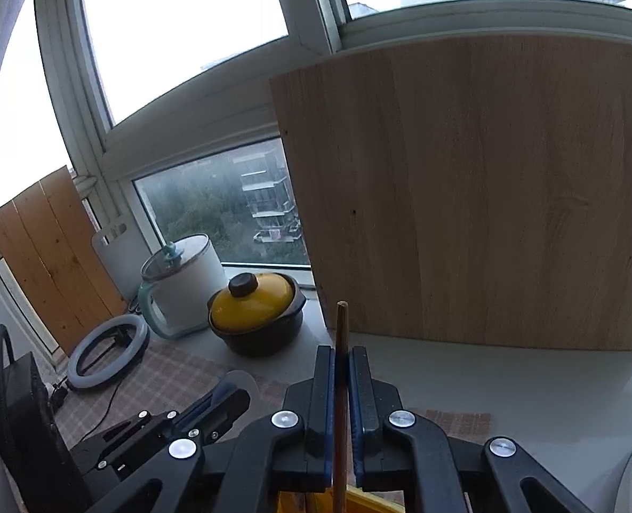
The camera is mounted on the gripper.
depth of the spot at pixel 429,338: 18.3 in
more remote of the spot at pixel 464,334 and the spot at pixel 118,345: The spot at pixel 118,345
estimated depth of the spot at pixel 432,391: 15.2 in
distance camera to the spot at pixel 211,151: 22.8 in
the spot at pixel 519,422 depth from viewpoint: 11.8 in
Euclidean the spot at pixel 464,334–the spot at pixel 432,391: 3.9 in
